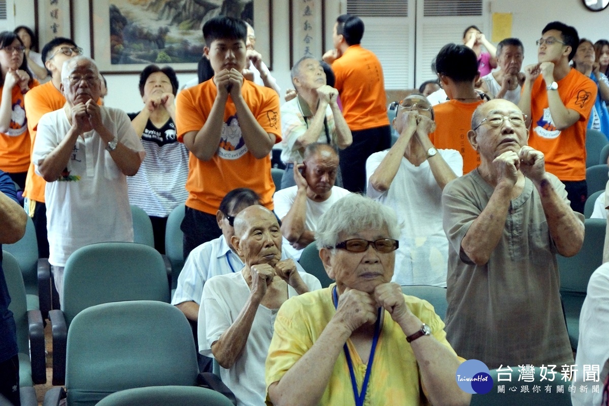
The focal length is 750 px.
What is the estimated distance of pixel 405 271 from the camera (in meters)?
2.82

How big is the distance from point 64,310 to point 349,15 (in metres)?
3.08

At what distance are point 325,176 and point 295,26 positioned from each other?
4.76m

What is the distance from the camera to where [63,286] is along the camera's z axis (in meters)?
3.12

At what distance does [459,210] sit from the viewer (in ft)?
7.16

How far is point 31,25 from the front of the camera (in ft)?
24.7

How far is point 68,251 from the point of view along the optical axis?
10.6ft

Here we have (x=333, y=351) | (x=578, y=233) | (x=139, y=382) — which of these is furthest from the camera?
(x=139, y=382)

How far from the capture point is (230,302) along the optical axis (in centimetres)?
238

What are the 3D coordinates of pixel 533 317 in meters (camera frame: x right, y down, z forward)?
(0.65, 0.32, 2.12)

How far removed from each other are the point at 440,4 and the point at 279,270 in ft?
20.9

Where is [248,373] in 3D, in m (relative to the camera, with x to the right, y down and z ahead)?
(-0.17, 0.52, 2.30)

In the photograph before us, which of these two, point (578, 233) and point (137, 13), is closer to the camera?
point (578, 233)

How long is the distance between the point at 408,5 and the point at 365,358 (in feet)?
22.7

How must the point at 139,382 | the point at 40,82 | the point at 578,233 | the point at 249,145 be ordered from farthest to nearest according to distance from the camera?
1. the point at 40,82
2. the point at 249,145
3. the point at 139,382
4. the point at 578,233

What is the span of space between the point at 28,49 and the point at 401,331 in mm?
6466

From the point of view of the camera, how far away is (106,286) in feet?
10.4

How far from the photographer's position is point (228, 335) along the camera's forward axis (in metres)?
2.24

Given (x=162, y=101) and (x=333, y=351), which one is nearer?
(x=333, y=351)

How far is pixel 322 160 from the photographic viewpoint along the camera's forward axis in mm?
3389

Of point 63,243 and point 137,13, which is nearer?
point 63,243

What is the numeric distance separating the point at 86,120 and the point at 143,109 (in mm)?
1042

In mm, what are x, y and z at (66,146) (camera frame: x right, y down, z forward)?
(-963, -229, 3047)
